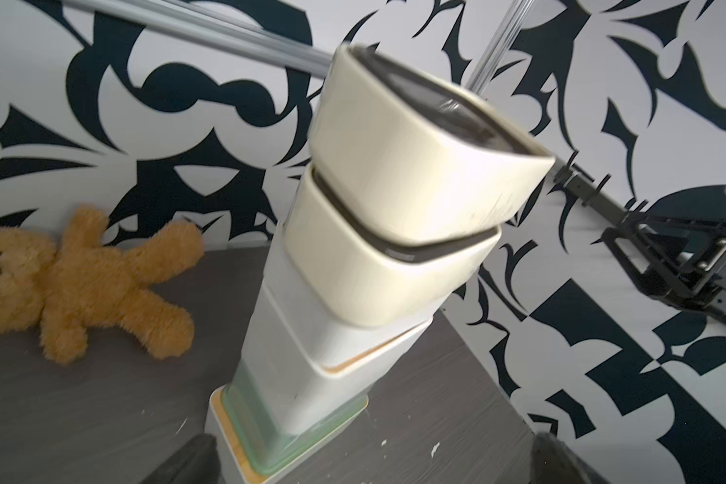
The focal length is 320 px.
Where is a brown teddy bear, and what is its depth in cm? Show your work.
Position in the image: (14, 283)
Opposite edges: (60, 363), (78, 208)
Size in pixels = √((78 − 60)² + (363 − 208)²) = 156 px
True size ≈ 21.3 cm
Distance from the camera = focal length × true size / size in pixels = 320 × 21.3 / 156 = 43.7 cm
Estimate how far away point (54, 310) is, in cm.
45.6
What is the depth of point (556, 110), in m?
0.735
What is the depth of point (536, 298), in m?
0.812
